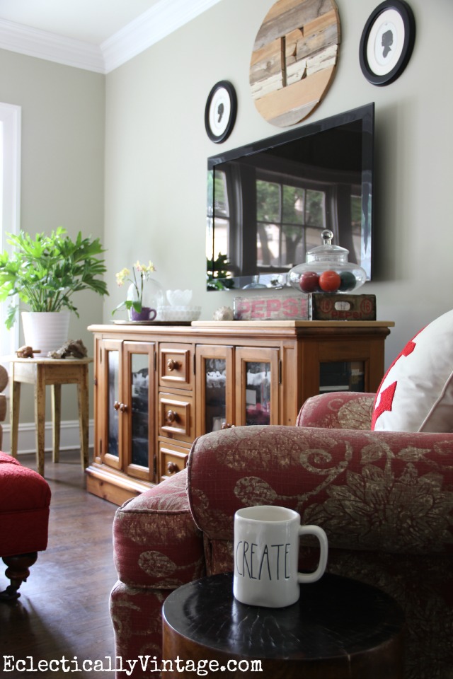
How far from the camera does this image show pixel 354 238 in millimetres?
2518

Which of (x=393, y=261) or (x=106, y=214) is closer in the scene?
(x=393, y=261)

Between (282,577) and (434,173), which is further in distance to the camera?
(434,173)

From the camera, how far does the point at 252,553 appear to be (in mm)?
829

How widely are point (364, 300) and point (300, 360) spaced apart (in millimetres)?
366

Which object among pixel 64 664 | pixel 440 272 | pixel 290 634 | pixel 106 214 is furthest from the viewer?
pixel 106 214

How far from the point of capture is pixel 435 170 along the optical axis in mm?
2320

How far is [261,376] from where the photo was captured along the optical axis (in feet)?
7.53

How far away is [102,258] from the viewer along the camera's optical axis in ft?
15.1

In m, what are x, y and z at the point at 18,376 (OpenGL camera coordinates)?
(-1.16, -0.21, -3.67)

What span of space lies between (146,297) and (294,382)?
64.2 inches

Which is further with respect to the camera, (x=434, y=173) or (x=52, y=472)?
(x=52, y=472)

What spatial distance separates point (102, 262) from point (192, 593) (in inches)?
153

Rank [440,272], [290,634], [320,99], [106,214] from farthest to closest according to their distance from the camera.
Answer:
[106,214]
[320,99]
[440,272]
[290,634]

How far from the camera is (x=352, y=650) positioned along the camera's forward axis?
2.37ft

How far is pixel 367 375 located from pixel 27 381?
2.06 m

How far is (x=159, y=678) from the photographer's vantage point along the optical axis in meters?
1.22

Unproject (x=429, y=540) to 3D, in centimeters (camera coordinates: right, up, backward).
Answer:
(29, -28, -93)

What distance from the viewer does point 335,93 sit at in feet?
8.91

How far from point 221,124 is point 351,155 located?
1117 mm

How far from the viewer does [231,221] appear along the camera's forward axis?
3186 millimetres

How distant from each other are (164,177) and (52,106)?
3.53 feet

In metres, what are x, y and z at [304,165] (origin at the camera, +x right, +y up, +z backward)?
(0.32, 0.73, -2.73)
